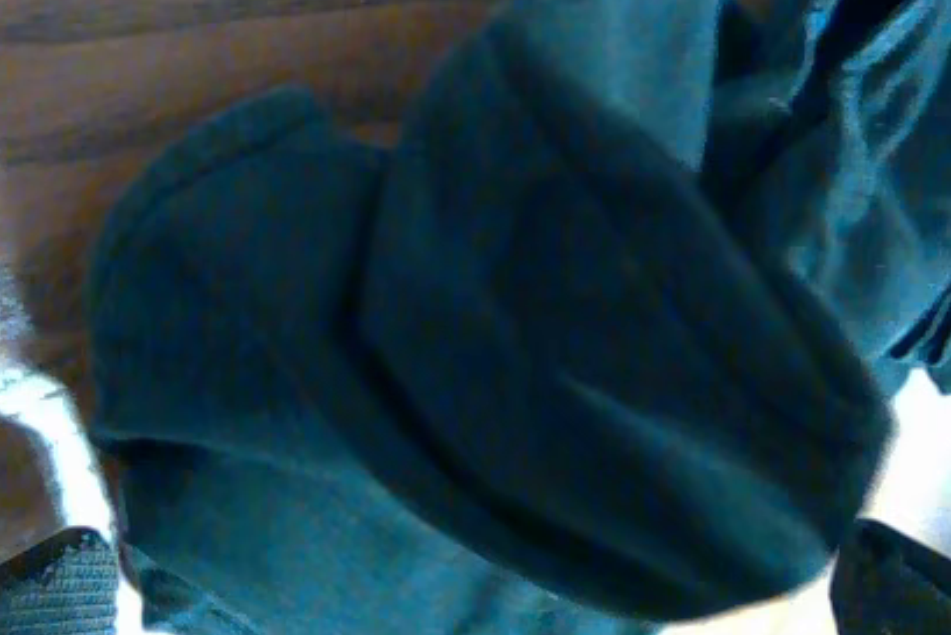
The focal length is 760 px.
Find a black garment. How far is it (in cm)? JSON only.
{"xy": [508, 352], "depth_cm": 8.3}
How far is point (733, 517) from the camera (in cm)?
7.7
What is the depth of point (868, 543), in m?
0.087
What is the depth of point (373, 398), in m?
0.086
